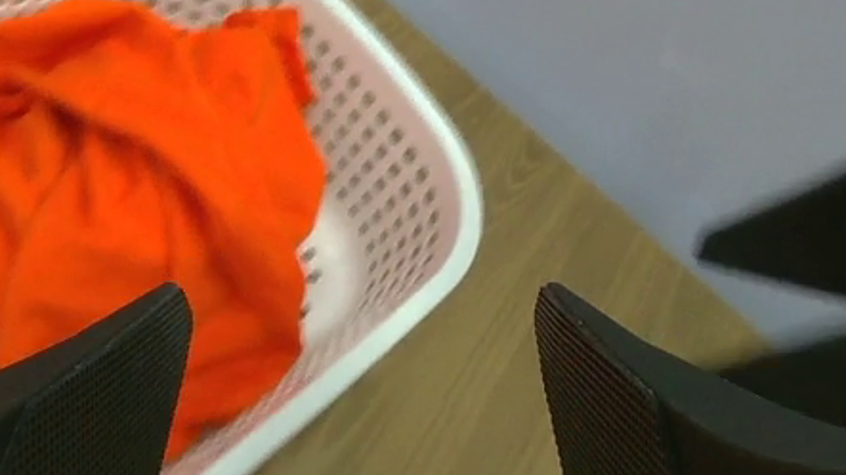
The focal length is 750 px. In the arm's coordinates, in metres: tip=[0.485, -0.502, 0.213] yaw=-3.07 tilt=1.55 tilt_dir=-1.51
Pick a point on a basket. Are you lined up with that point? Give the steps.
Basket: pixel (432, 155)
Going straight down, the gripper lands at: (234, 449)
Gap right in the picture: about 0.083 m
Gap up in the picture: about 0.164 m
Picture right, in the arm's axes = (cos(yaw), sin(yaw)) = (cos(-3.07), sin(-3.07)) = (-0.997, -0.072)
Picture up, in the arm's axes = (-sin(yaw), cos(yaw)) = (0.072, -0.997)
Move = gap right * picture right + gap up * picture up = 0.083 * (-0.997, -0.072) + 0.164 * (0.072, -0.997) = (-0.071, -0.169) m
New position = tip + move = (0.485, -0.502) + (-0.071, -0.169) = (0.414, -0.671) m
Distance to move = sqrt((-0.071)^2 + (-0.169)^2) = 0.183 m
Lined up (within 0.02 m)? 0.183 >= 0.02, so no
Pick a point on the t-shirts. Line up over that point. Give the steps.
T-shirts: pixel (98, 184)
Going straight down, the gripper lands at: (234, 449)
Gap right in the picture: about -0.058 m
Gap up in the picture: about 0.097 m
Picture right, in the arm's axes = (cos(yaw), sin(yaw)) = (cos(-3.07), sin(-3.07)) = (-0.997, -0.072)
Picture up, in the arm's axes = (-sin(yaw), cos(yaw)) = (0.072, -0.997)
Move = gap right * picture right + gap up * picture up = -0.058 * (-0.997, -0.072) + 0.097 * (0.072, -0.997) = (0.065, -0.093) m
New position = tip + move = (0.485, -0.502) + (0.065, -0.093) = (0.550, -0.595) m
Distance to move = sqrt(0.065^2 + (-0.093)^2) = 0.113 m
Lined up before moving (within 0.02 m)? 0.113 >= 0.02, so no
